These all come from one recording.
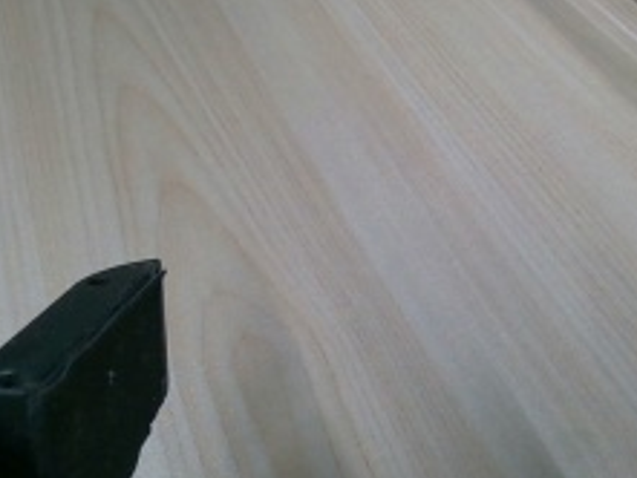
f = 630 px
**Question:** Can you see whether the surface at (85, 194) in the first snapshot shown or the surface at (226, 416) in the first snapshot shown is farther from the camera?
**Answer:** The surface at (85, 194) in the first snapshot shown is farther.

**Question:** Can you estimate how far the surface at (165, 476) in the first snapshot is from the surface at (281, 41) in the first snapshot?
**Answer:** They're about 13.2 cm apart.

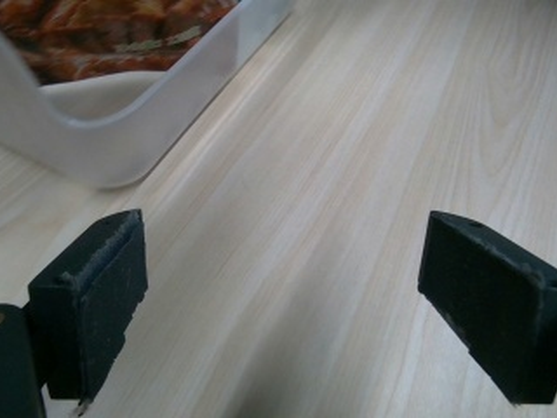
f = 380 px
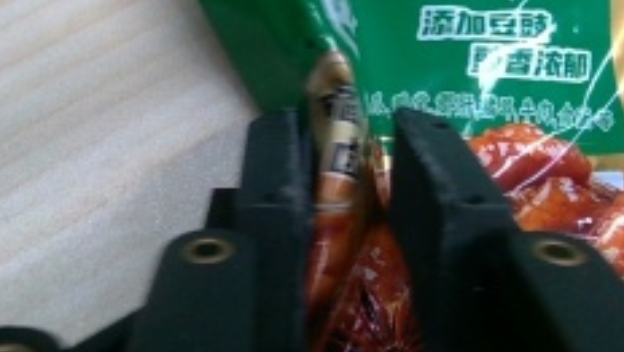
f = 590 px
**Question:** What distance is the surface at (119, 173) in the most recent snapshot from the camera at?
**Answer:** Somewhere near 11.5 cm.

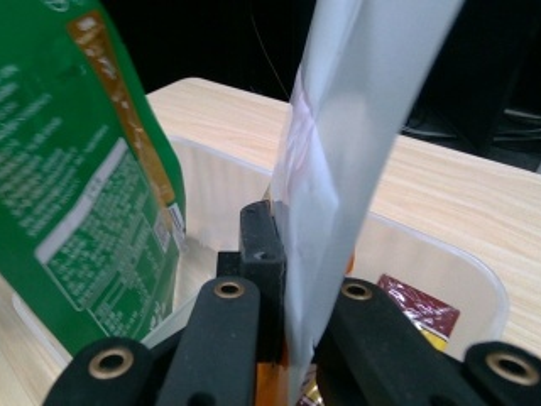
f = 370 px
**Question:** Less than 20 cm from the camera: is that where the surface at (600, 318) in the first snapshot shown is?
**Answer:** yes

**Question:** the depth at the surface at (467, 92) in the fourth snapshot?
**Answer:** About 137.7 cm.

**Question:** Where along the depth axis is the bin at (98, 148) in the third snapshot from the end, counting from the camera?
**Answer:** Roughly 14.2 cm from the viewpoint.

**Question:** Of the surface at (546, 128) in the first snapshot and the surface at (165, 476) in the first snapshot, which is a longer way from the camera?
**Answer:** The surface at (546, 128) in the first snapshot, it's more distant.

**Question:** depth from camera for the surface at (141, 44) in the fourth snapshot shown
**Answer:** Around 103.5 cm.

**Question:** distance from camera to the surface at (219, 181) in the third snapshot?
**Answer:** 11.6 cm from the camera.

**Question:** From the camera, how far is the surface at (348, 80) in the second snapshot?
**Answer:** About 24.3 cm from the camera.

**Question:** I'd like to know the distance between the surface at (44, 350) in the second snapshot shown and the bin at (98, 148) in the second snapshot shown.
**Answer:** That's roughly 10.0 cm.

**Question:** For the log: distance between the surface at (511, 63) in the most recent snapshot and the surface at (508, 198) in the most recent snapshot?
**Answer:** roughly 105.5 cm

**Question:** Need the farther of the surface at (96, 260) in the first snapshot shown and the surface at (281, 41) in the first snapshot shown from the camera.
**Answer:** It's the surface at (281, 41) in the first snapshot shown.

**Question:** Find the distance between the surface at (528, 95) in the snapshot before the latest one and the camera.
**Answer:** I'd say 10.5 cm.

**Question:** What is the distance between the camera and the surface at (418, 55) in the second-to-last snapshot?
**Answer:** Looks like 10.8 cm.

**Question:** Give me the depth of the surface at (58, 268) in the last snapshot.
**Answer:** I'd estimate 11.1 cm.

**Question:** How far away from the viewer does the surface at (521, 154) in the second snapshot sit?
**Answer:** The surface at (521, 154) in the second snapshot sits about 22.2 cm away.

